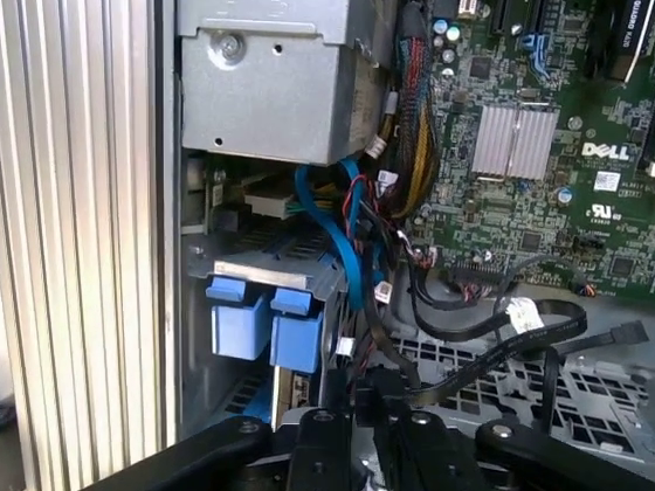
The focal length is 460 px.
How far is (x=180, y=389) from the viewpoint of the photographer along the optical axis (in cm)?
23.0

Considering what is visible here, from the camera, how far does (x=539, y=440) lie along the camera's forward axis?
0.10m

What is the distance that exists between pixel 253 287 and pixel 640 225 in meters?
0.24

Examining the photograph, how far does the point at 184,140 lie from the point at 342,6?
0.264ft

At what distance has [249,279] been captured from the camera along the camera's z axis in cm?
21.0

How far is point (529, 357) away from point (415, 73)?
0.709 feet

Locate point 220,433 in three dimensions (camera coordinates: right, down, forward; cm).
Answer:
(-2.4, 4.3, 10.5)

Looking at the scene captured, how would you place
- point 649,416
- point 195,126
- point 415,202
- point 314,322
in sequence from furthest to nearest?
point 649,416 > point 415,202 > point 314,322 > point 195,126

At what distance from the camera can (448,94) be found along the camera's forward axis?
0.957ft

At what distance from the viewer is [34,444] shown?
1.694ft

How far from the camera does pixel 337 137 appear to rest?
0.603ft

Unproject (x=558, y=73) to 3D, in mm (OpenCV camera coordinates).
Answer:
(138, -103, 275)

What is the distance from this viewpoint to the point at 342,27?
161 millimetres

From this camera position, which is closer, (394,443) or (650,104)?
(394,443)

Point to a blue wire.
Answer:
[340,236]

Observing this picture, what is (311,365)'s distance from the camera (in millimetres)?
214

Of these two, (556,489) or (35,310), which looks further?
(35,310)

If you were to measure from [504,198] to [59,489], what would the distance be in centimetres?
56.7
